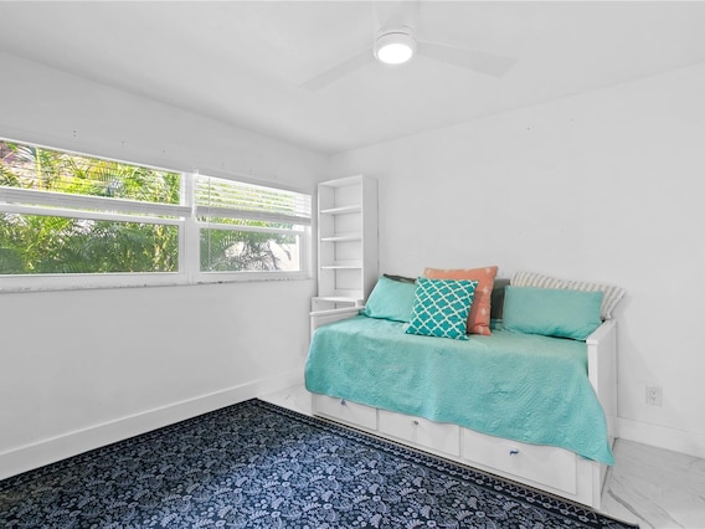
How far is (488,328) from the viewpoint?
97.4 inches

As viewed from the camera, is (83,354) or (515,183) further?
(515,183)

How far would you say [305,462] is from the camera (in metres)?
2.17

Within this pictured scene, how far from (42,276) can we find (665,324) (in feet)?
12.0

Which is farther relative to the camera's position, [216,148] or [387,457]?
[216,148]

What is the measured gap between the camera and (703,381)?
7.30ft

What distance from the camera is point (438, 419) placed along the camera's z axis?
220cm

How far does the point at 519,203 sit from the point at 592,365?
4.84 ft

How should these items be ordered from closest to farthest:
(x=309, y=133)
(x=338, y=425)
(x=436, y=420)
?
(x=436, y=420) < (x=338, y=425) < (x=309, y=133)

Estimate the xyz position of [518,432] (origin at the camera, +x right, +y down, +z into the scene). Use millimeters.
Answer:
(823, 835, 1946)

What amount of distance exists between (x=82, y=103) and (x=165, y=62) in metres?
0.63

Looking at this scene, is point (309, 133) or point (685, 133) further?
point (309, 133)

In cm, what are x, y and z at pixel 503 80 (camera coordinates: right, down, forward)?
(94, -115, 244)

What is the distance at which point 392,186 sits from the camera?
3632 millimetres

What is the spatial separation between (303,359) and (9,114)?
8.95ft

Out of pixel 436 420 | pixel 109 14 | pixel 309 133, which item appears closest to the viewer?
pixel 109 14

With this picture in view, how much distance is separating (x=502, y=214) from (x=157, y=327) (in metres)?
2.63

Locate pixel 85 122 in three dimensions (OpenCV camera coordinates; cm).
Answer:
(-162, -86, 241)

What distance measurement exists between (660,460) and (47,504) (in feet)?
10.2

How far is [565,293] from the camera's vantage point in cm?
241

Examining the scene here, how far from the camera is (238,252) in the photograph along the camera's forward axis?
333cm

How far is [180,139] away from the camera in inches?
114

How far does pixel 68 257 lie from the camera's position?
2396 millimetres
